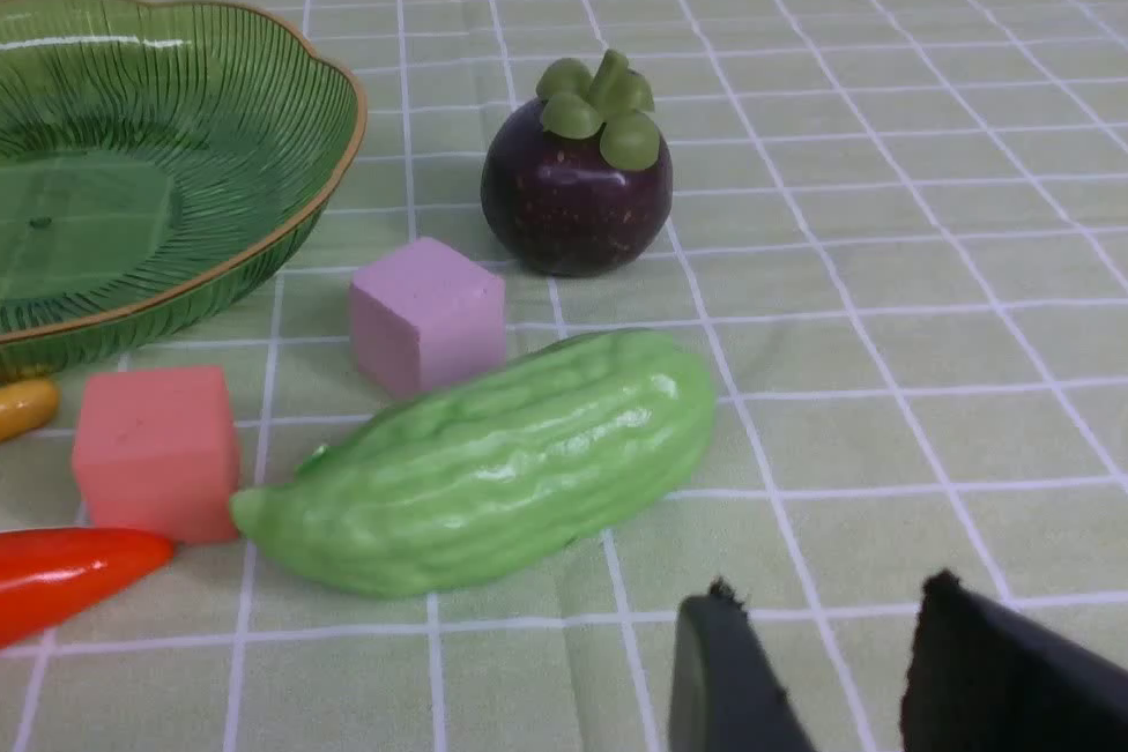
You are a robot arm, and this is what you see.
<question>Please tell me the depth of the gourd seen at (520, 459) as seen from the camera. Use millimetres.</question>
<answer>Around 250 mm</answer>
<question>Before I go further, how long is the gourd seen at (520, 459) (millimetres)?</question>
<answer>Around 123 mm</answer>
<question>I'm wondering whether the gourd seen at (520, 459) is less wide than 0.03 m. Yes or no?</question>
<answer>No</answer>
